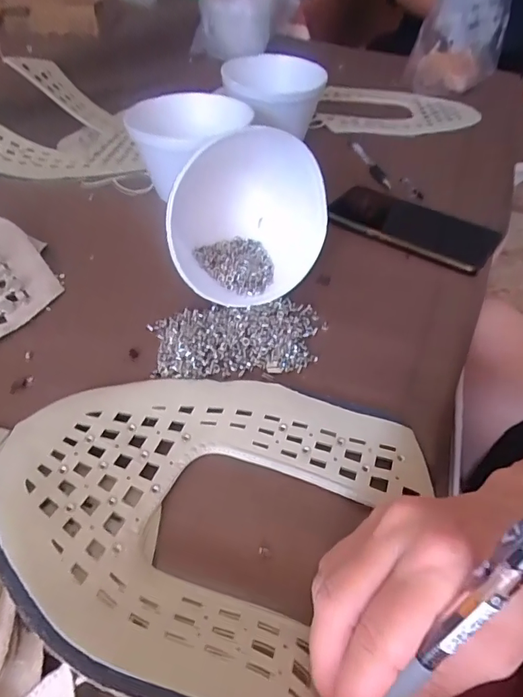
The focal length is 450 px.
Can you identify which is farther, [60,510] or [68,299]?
[68,299]

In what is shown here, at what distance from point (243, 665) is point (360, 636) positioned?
0.168 ft

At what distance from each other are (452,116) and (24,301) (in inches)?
25.02

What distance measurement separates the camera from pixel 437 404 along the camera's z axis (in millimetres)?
317

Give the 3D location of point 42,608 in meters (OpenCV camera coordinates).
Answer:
(-0.094, 0.112, 0.195)

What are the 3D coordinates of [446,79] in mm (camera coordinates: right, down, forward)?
(303, -439, 741)

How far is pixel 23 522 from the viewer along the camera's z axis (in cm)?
22.4

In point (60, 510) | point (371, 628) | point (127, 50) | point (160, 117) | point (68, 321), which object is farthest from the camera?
point (127, 50)

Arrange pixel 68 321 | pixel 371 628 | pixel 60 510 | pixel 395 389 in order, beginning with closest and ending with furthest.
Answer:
pixel 371 628 → pixel 60 510 → pixel 395 389 → pixel 68 321

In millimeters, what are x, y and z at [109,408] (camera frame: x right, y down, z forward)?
(-97, 39, 290)

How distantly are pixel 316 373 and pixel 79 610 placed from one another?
198 mm

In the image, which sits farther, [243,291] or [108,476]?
[243,291]

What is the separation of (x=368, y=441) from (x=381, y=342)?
10.0 centimetres

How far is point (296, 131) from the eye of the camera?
1.871ft

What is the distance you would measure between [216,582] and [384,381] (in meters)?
0.175

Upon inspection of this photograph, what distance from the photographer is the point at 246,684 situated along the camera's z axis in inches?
6.93

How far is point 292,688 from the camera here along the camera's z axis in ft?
0.599

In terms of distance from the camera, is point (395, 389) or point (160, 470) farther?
point (395, 389)

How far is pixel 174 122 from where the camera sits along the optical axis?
495 millimetres

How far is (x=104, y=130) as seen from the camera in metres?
0.598

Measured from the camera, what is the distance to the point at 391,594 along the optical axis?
0.172 metres

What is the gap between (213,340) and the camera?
13.34 inches

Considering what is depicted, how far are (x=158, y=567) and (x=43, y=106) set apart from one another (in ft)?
1.969
